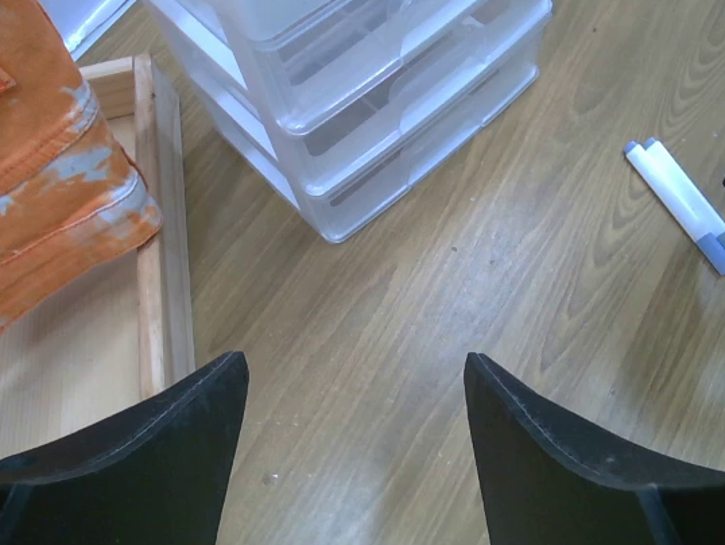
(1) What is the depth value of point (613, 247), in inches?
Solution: 15.3 inches
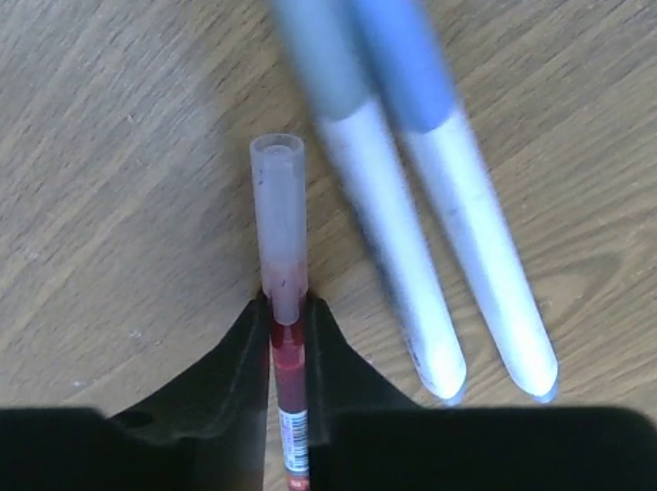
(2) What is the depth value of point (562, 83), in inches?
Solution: 4.5 inches
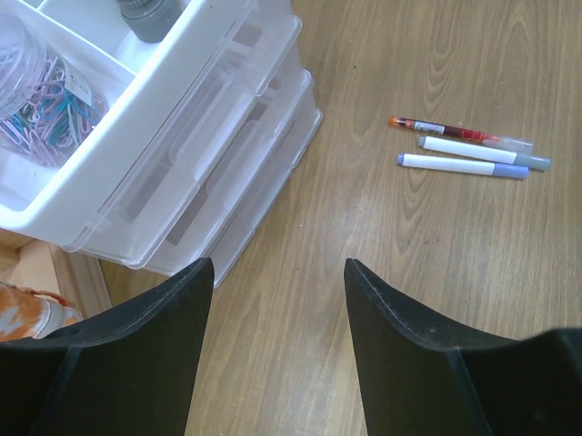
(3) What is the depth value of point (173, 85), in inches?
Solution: 7.9 inches
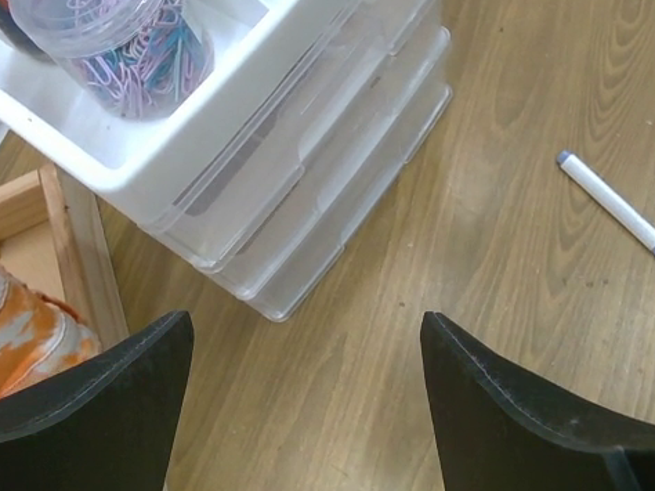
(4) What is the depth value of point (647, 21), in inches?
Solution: 17.1 inches
